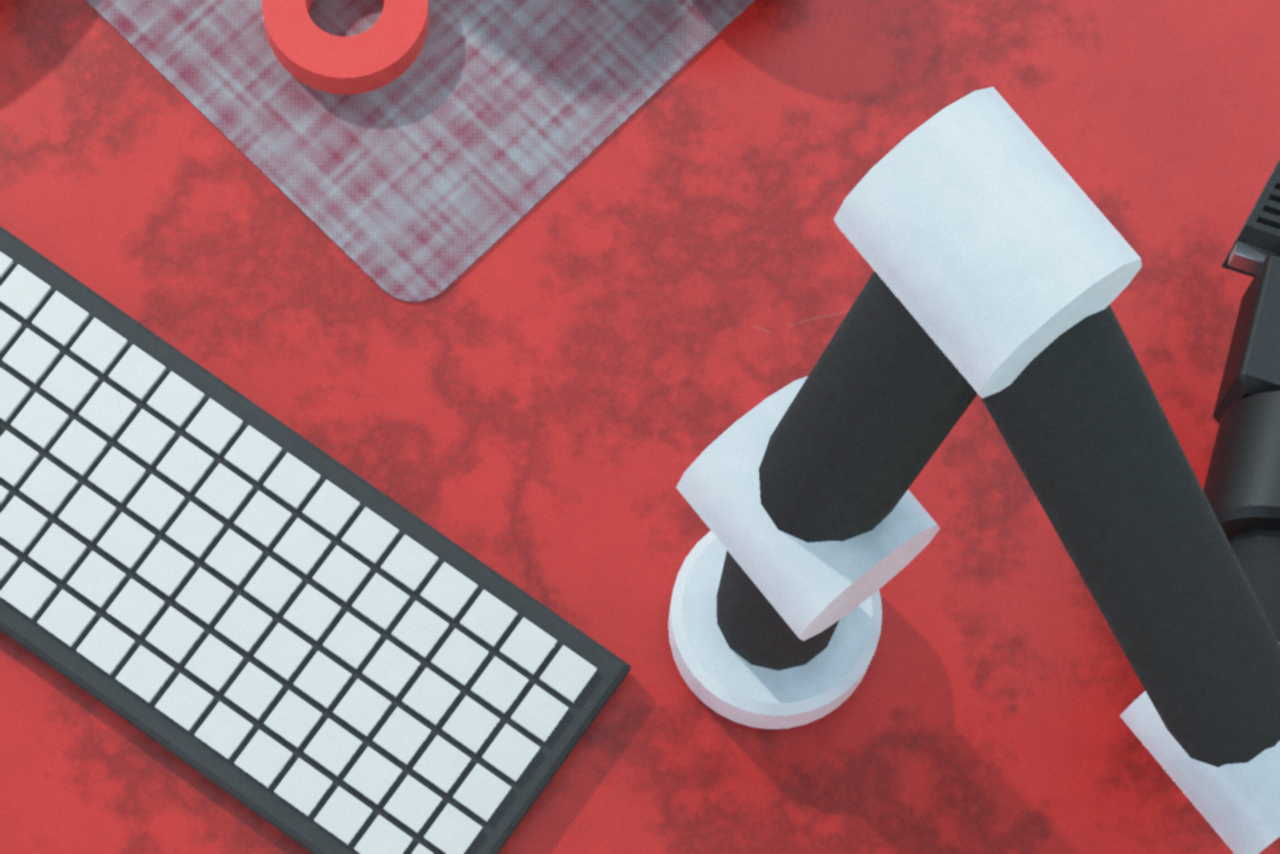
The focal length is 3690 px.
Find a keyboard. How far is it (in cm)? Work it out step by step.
Location: (265, 595)
Endpoints: (126, 719), (316, 446)
Size in pixels = √((316 − 126)² + (719 − 446)²) = 333 px
Physical size ≈ 13.0 cm
Depth = focal length × physical size ÷ size in pixels = 3690 × 13.0 ÷ 333 = 144.1 cm
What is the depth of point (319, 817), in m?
1.410
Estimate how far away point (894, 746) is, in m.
1.441
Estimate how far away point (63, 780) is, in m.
1.427
